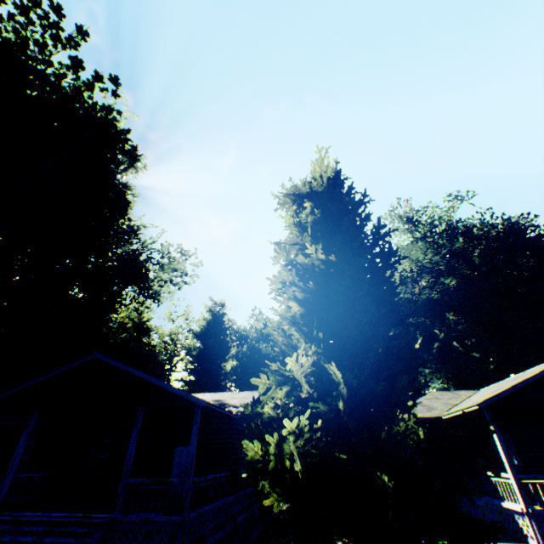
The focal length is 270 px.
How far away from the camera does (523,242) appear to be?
28.7 meters

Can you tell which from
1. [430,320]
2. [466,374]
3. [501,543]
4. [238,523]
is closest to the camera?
[238,523]

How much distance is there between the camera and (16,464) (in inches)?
431

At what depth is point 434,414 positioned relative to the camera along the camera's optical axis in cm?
1531

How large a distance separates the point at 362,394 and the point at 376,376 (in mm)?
773

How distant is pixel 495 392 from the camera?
1229 centimetres

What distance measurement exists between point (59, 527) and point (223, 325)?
35.4 metres

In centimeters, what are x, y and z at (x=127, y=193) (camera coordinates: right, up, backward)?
(-1778, 970, -3356)

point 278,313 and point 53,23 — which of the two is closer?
point 278,313

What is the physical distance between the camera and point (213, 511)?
11445 millimetres

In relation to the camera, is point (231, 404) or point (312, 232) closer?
point (312, 232)

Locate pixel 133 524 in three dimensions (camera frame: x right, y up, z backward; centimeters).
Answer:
(-473, -859, -927)

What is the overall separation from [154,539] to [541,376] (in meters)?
17.8

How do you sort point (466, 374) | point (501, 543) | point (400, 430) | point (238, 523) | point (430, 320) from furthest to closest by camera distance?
point (430, 320), point (466, 374), point (501, 543), point (238, 523), point (400, 430)

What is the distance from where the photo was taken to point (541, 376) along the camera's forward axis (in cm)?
1213

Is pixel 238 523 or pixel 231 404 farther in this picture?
pixel 231 404

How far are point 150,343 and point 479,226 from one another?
4752cm

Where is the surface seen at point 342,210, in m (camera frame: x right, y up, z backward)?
(2.58, 2.26, -9.99)

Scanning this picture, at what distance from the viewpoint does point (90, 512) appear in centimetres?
1031

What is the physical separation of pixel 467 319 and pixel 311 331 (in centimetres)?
2619

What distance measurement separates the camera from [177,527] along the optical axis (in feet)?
29.6

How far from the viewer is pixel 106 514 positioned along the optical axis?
9.52 meters

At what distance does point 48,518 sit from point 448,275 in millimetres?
30764
